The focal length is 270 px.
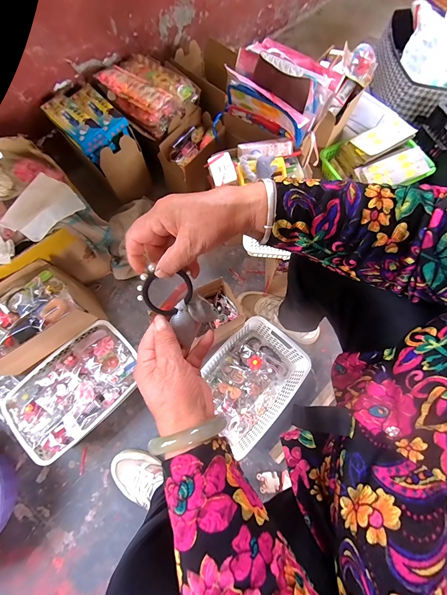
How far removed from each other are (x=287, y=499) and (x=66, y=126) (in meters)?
0.923

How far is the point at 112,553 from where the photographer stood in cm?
61.8

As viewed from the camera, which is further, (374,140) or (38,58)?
(374,140)

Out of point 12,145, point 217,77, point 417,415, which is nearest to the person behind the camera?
point 417,415

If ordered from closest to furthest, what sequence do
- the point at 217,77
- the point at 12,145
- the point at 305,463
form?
the point at 305,463, the point at 12,145, the point at 217,77

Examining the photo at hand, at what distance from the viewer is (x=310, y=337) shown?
733 mm

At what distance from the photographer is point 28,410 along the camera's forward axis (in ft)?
2.003

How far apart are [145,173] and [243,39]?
81.6 centimetres

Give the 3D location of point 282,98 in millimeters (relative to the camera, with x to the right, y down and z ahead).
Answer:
(141, -472, 642)

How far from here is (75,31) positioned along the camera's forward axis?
700 millimetres

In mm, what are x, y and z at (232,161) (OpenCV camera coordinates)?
(23, -347, 692)

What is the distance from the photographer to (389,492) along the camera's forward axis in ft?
0.645

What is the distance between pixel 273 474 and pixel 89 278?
0.693 metres

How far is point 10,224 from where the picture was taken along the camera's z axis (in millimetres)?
561

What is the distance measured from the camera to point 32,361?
646 millimetres

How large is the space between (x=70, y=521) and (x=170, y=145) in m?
1.008

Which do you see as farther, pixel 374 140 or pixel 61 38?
pixel 374 140

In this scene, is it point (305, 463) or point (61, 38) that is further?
point (61, 38)

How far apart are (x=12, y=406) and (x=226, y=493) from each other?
62.9cm

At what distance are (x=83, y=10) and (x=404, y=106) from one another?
102.4 cm

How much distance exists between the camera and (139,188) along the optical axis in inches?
35.31

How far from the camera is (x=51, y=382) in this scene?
636mm

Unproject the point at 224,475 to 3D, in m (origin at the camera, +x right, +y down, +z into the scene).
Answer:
(0.000, 0.150, 0.228)
